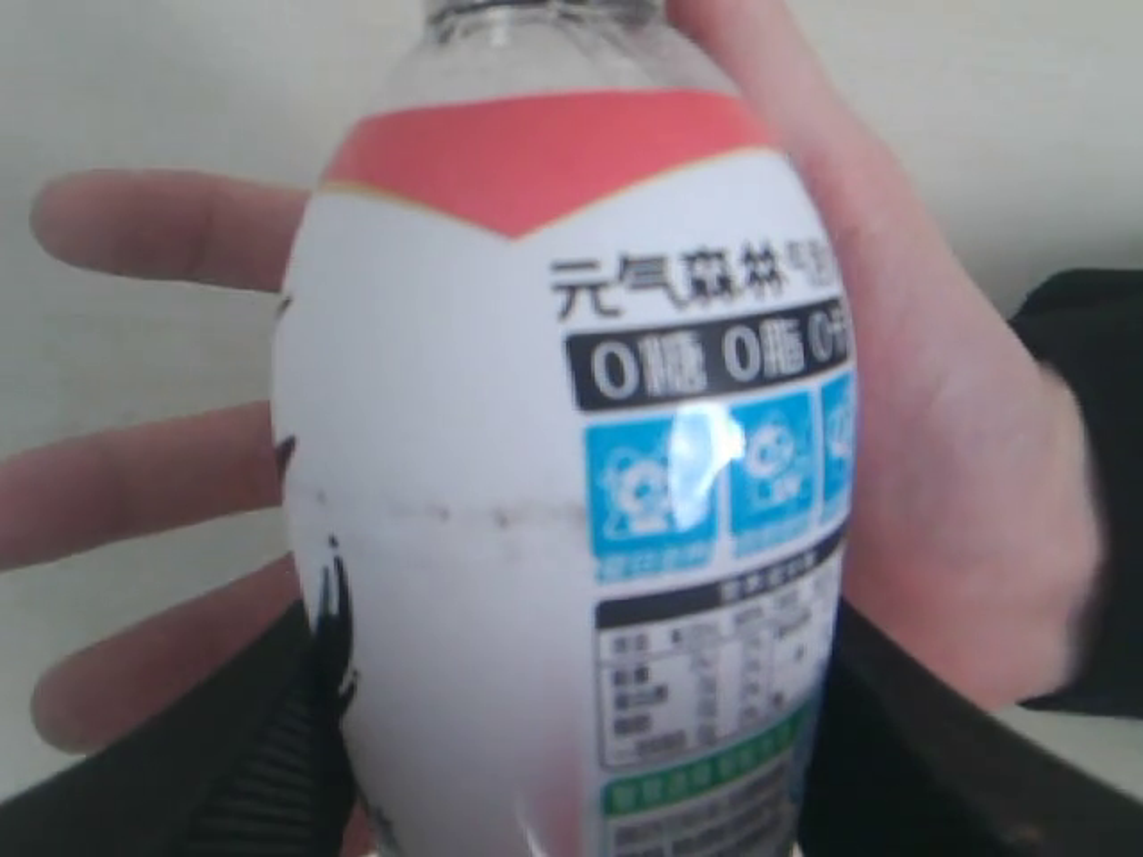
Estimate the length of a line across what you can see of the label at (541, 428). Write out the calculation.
Physical size: about 5.6 cm
Endpoints: (274, 428), (854, 428)
Apparent size = 854 - 274 = 580 px
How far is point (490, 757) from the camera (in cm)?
7.8
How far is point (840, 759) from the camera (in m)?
0.093
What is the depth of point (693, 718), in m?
0.078
